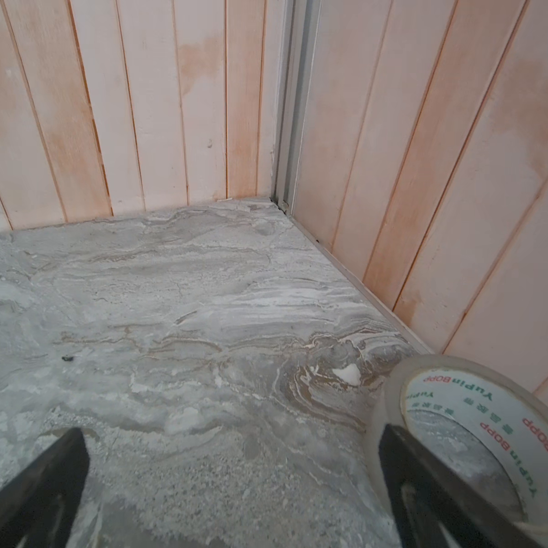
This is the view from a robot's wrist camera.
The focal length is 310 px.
- What is the depth gap between the gripper fingertips and the tape roll at pixel [443, 385], along the approach direction only? Give it in centimeters.
- ~9.3 cm
- side-to-side offset of the tape roll at pixel [443, 385] from fingertips
Give it in centimeters.
- right 13.8 cm
